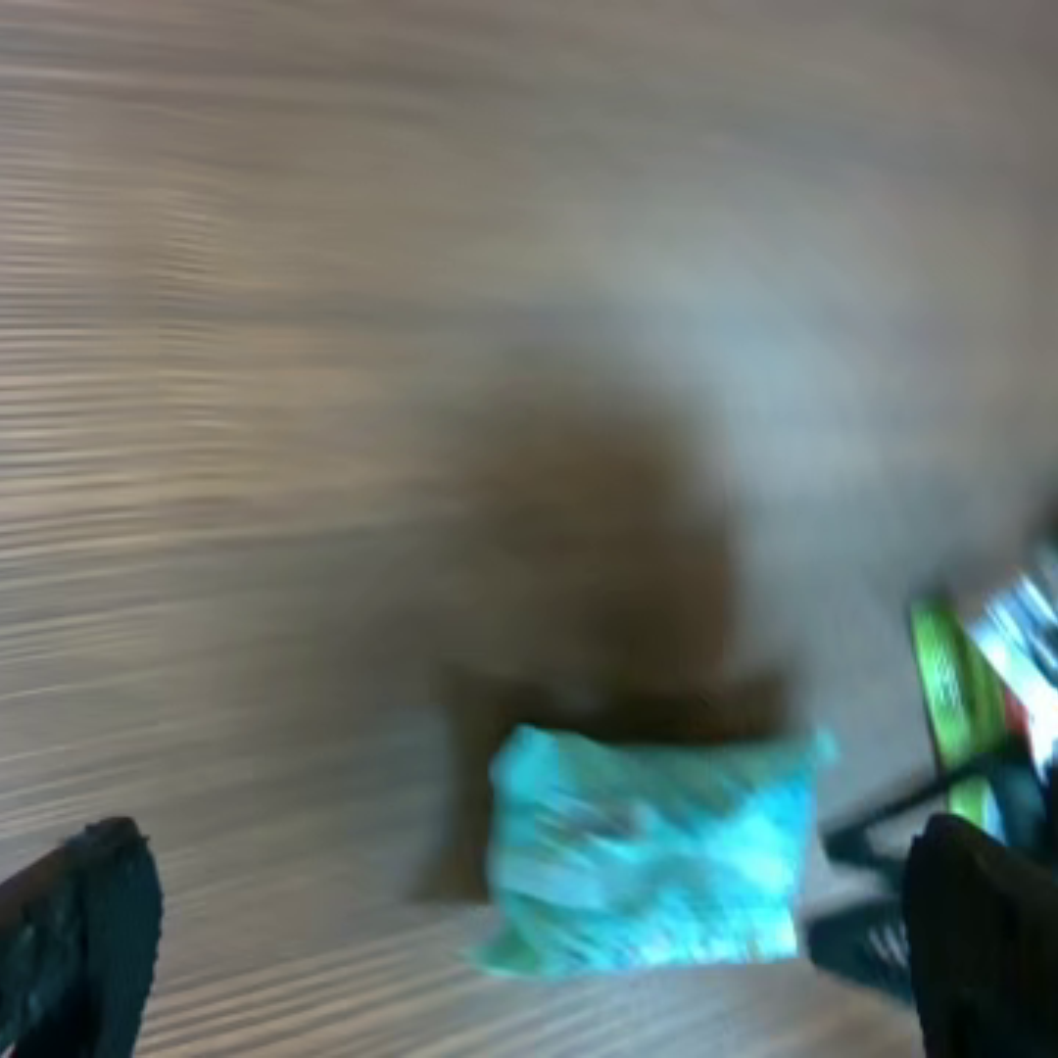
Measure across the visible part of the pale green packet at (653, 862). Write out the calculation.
Real size ~ 6.5 cm
Opposite edges: (652, 966), (655, 749)
Size in the image = sqrt((655 - 652)**2 + (966 - 749)**2) = 217 px
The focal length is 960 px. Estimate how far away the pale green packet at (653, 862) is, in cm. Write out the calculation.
Distance = focal length * real size / size in the image = 960 * 6.5 / 217 = 28.8 cm
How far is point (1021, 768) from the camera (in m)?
0.296
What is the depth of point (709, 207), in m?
0.293
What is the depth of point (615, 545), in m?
0.295
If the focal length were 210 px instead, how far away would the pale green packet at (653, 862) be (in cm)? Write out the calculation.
Distance = focal length * real size / size in the image = 210 * 6.5 / 217 = 6.3 cm
